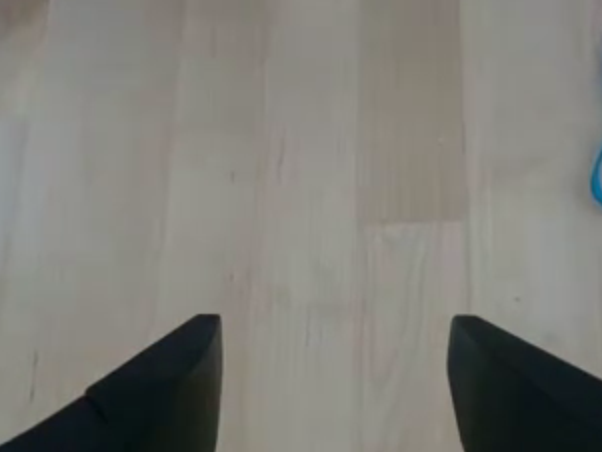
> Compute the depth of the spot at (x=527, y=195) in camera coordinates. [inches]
10.3 in
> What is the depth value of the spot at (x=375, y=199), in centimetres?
28.1 cm
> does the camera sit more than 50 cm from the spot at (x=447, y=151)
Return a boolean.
false
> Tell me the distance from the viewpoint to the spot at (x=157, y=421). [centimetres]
6.7 cm
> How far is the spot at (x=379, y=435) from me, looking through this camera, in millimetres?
254 mm
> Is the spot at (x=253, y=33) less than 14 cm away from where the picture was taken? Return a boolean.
false
